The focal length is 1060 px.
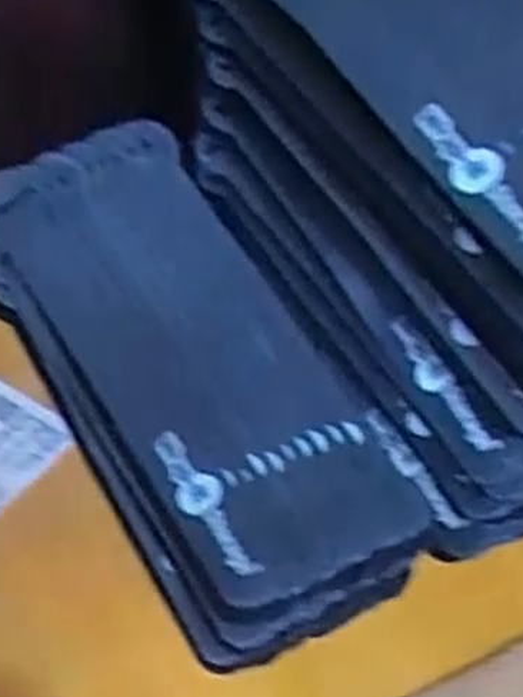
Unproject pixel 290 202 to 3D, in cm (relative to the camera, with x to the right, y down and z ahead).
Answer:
(1.1, -5.0, 38.4)

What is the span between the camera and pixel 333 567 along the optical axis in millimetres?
288

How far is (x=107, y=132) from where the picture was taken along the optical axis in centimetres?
41.9

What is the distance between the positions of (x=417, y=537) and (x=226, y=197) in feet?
0.618

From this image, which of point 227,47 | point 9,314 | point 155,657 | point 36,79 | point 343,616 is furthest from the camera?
point 36,79

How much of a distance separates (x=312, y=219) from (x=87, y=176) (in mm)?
95

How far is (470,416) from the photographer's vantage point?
1.029 ft

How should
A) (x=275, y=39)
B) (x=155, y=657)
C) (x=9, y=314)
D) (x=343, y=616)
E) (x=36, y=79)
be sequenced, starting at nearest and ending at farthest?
1. (x=343, y=616)
2. (x=275, y=39)
3. (x=9, y=314)
4. (x=155, y=657)
5. (x=36, y=79)

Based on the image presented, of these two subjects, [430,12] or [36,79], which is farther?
[36,79]

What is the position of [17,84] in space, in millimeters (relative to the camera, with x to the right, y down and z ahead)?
(-157, -168, 735)

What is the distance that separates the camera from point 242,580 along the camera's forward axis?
287 mm

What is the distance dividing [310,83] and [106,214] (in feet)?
0.408

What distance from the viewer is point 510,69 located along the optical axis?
0.332 m

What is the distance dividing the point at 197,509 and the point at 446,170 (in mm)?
117

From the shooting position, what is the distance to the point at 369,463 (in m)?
0.327

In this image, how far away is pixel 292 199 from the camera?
15.12 inches

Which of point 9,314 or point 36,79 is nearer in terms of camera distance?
point 9,314

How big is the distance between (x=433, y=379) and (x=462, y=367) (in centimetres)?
1.4

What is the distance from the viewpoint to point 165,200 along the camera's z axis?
42.5 cm

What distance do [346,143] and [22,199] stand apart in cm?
14.7

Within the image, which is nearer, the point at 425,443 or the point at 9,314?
the point at 425,443

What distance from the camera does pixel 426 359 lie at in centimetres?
33.0

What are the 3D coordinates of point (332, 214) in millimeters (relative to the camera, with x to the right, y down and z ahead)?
(24, -43, 359)
